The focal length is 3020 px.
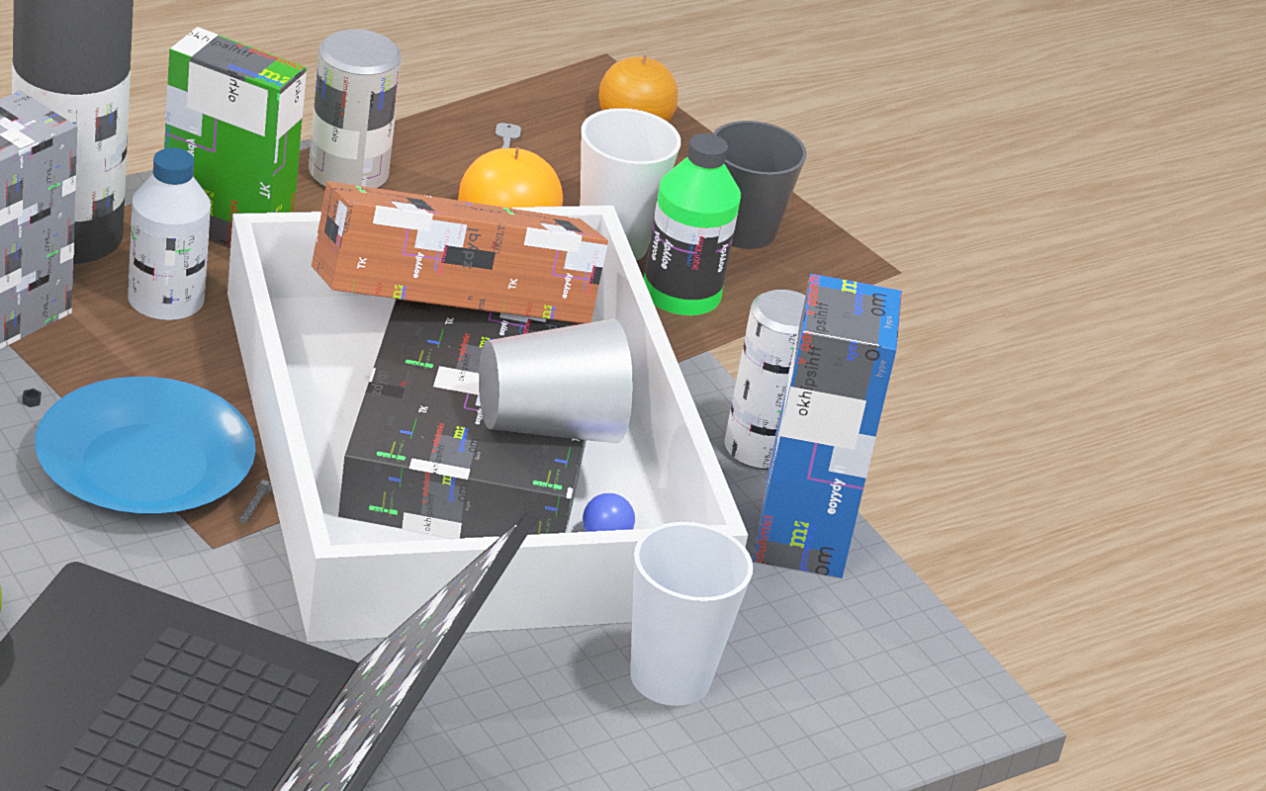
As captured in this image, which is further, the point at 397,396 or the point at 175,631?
the point at 397,396

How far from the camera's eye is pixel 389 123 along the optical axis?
2.45 metres

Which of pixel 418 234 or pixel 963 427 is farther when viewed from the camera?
pixel 963 427

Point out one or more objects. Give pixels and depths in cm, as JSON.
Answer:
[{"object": "can", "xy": [354, 109], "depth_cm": 242.2}, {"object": "box", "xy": [458, 253], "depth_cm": 222.6}]

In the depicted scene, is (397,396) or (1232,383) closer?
(397,396)

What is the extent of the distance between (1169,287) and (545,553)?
7.672 feet

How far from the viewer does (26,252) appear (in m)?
2.22

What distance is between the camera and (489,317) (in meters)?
2.26

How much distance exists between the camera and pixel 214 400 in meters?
2.20

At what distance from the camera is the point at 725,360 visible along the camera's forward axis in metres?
3.94

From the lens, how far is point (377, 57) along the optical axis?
95.16 inches

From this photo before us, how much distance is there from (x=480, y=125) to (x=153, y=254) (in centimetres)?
41.0

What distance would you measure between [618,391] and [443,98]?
2.28 metres

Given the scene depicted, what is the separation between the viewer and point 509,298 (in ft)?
7.38

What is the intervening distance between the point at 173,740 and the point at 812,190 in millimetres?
2475

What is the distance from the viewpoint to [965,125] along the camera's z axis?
449.5cm

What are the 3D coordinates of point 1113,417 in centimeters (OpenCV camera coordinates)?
(62.9, 2.9, 395.8)

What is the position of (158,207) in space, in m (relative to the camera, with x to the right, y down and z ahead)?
(-0.354, -0.140, 2.253)
